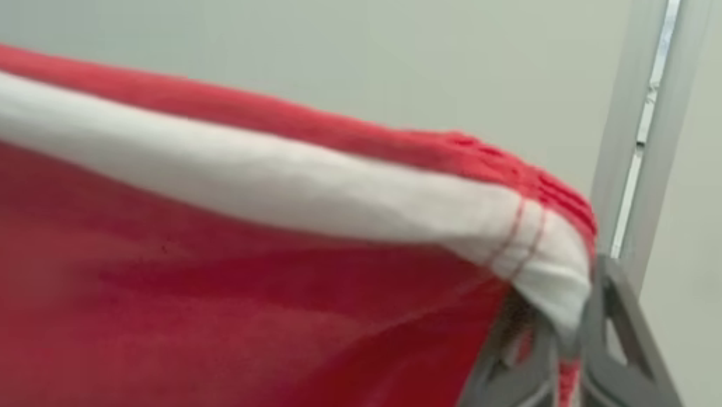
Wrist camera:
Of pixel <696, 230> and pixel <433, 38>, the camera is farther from pixel <433, 38>.
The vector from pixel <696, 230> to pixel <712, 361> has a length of 14.4 centimeters.
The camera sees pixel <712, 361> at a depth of 63.2 centimeters.
